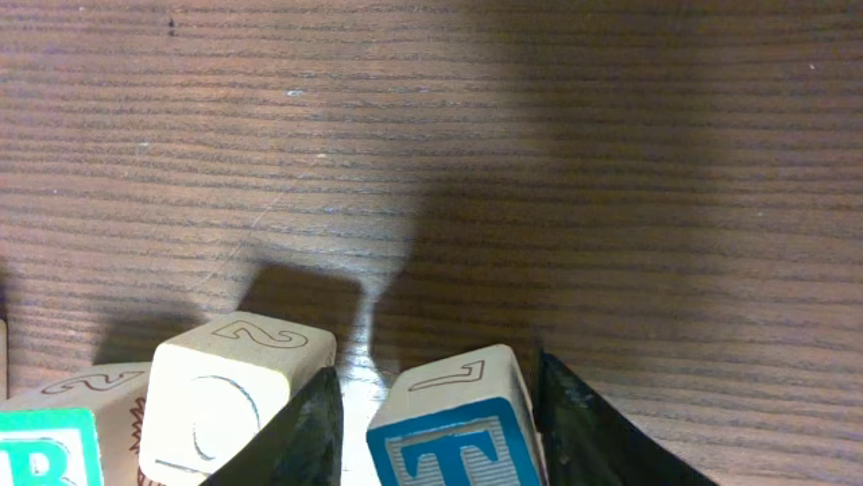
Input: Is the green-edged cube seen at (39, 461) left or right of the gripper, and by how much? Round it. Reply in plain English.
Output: To be in line with the green-edged cube seen at (39, 461), the fingertips should slide 3 inches to the left.
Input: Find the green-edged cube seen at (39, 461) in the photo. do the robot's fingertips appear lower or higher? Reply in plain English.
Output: The robot's fingertips are higher in the photo.
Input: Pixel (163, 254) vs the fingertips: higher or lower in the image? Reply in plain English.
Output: Pixel (163, 254) is higher in the image.
